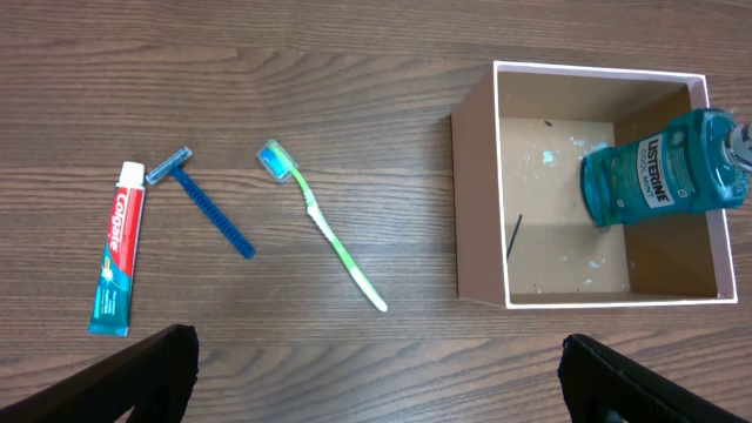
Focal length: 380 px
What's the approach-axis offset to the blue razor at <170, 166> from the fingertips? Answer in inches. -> 9.6
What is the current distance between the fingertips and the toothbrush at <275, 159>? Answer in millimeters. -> 282
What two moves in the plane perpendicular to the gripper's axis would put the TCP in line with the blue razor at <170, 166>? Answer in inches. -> 7.1 to the left, 1.5 down
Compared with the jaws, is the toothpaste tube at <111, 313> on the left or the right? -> left
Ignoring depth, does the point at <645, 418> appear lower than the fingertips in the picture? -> yes
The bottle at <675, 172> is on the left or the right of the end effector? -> right
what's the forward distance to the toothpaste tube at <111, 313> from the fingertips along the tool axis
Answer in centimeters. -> 17.2
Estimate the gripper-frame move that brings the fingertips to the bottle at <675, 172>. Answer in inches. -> 9.0 to the right, 1.1 down, 8.0 forward
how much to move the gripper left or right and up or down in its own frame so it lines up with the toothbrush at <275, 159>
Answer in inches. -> 3.6 to the left, 1.5 down
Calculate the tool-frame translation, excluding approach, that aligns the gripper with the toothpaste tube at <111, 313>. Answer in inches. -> 8.6 to the left, 5.5 down
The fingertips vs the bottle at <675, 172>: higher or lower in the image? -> lower
